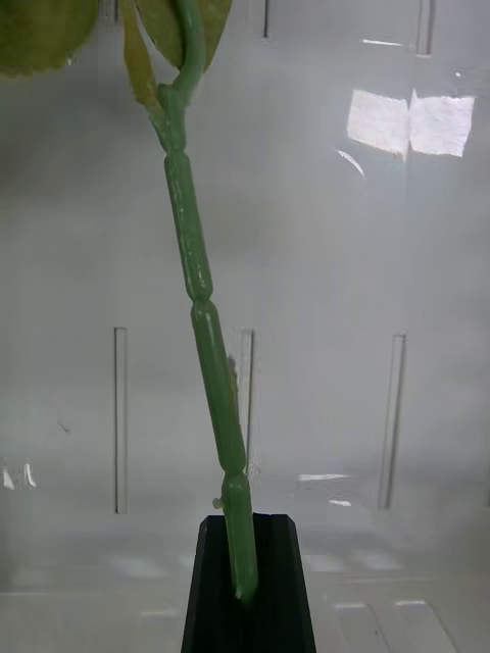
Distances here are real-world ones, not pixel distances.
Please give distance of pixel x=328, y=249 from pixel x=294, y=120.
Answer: approx 5.2 centimeters
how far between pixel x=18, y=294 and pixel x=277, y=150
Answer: About 11.6 centimeters, straight-line.
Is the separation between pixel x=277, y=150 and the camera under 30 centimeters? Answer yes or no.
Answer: Yes.
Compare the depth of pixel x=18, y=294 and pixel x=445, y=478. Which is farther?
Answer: Pixel x=445, y=478.
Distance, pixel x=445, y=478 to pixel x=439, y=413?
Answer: I'd say 3.2 centimeters.
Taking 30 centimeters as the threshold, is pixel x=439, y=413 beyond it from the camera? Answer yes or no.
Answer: No.
